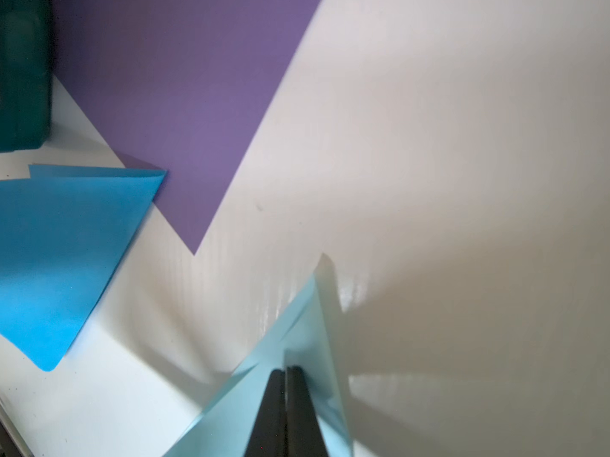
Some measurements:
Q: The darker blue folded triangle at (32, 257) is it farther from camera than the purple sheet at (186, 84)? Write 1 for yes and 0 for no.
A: 1
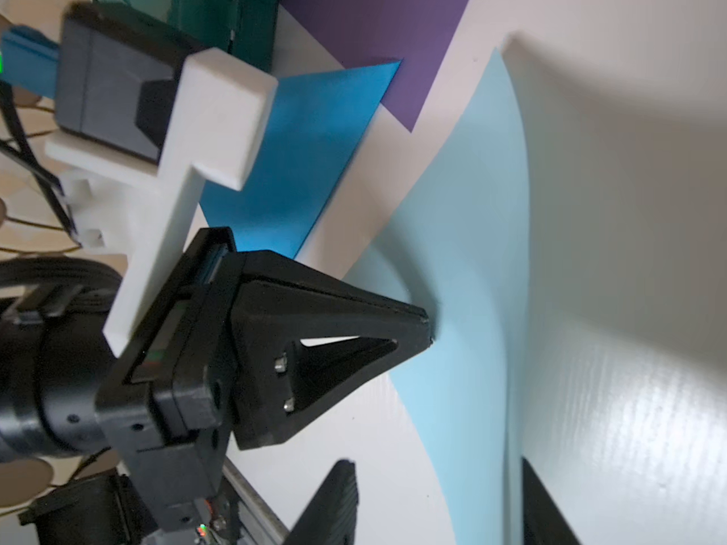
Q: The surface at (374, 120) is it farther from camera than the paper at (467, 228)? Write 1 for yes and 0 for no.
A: 1
